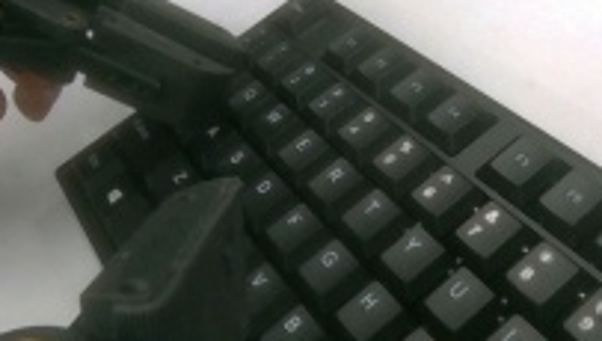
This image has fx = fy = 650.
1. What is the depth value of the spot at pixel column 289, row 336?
170 millimetres.
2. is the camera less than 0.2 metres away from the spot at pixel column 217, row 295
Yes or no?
Yes.
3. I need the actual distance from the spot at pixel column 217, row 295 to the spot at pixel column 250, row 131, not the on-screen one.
143 millimetres.
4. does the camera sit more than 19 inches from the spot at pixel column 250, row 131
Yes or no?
No.
